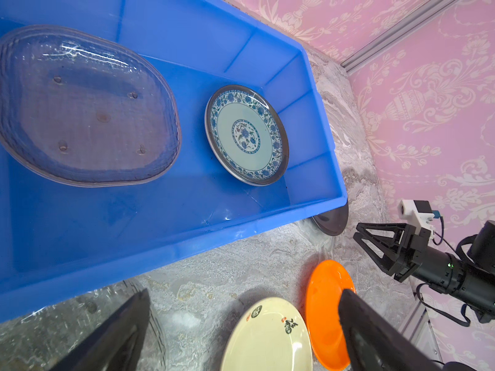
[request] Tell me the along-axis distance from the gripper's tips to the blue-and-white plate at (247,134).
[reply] 258mm
